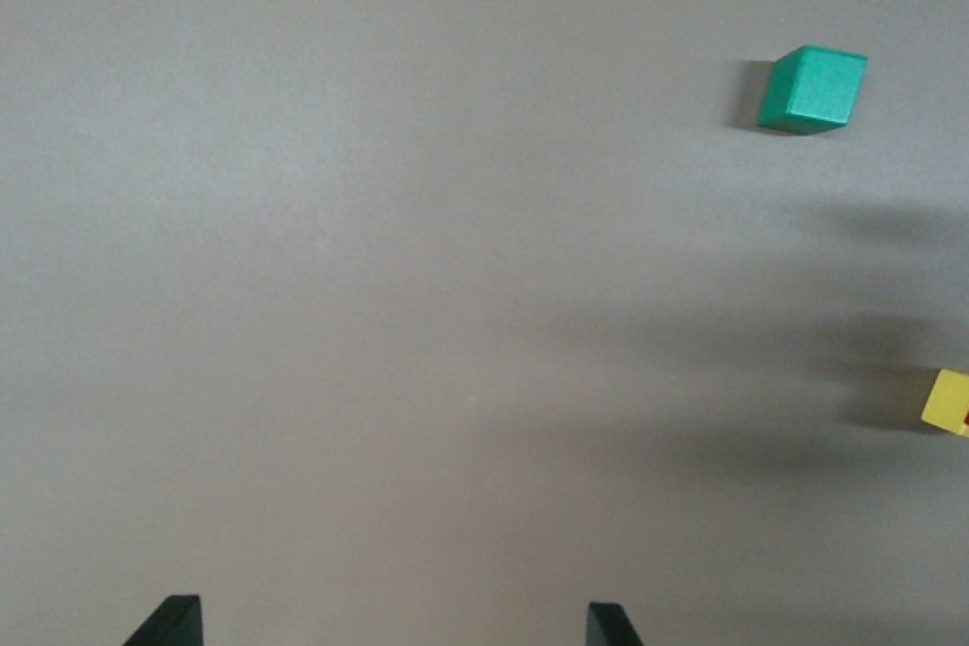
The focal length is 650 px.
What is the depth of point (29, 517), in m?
0.642
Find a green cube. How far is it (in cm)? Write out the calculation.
Position in the image: (813, 84)
Edge pixels: (769, 80), (854, 101)
Size in pixels = sqrt((854 - 769)^2 + (101 - 80)^2) = 88 px
Actual size: about 6.4 cm
Distance = focal length * actual size / size in pixels = 650 * 6.4 / 88 = 47.3 cm
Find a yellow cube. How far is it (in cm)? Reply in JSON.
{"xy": [944, 413], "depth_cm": 57.1}
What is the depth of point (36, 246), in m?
0.579
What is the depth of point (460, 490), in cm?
62.0
